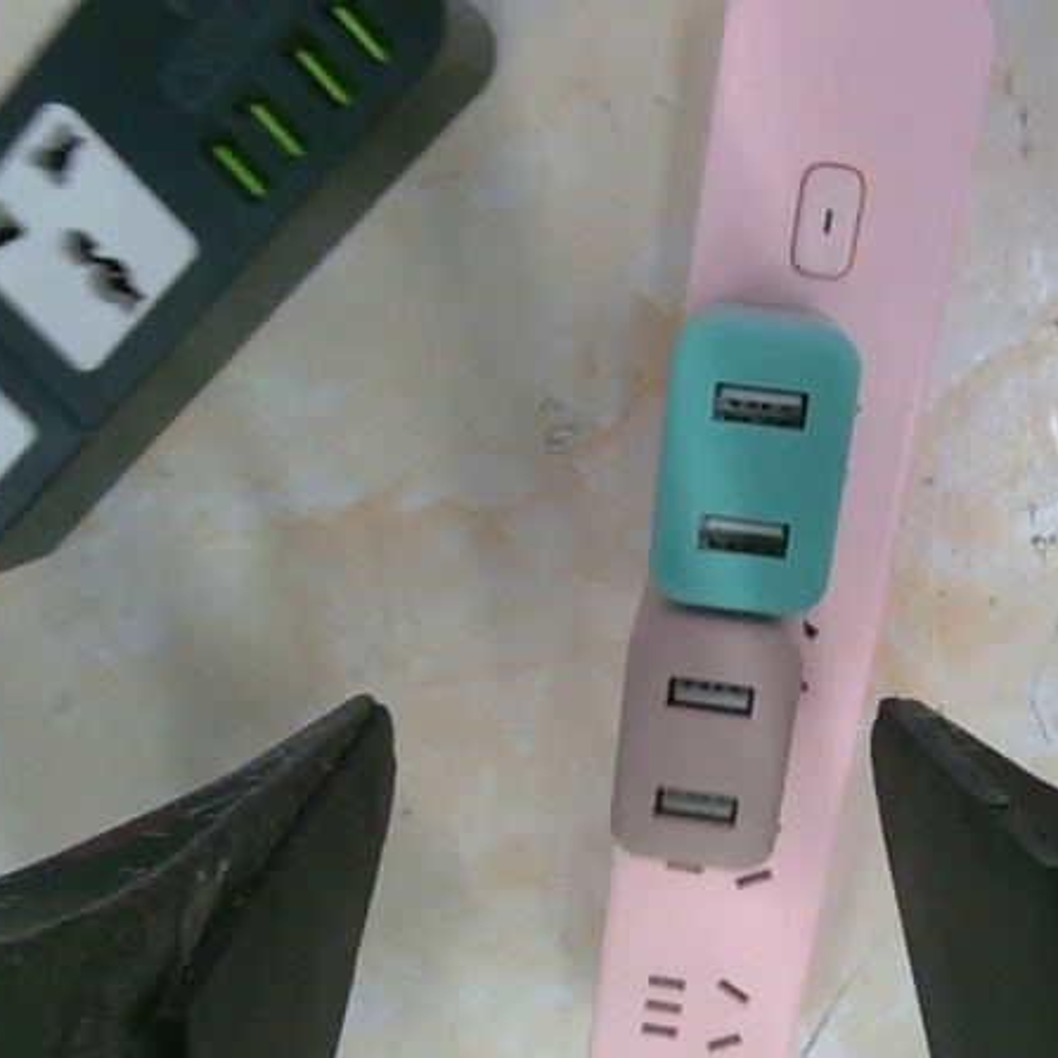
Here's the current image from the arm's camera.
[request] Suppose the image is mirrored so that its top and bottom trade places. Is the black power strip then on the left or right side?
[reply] left
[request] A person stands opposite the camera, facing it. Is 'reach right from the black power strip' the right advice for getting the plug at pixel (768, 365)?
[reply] no
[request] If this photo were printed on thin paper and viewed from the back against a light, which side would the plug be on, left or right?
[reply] left
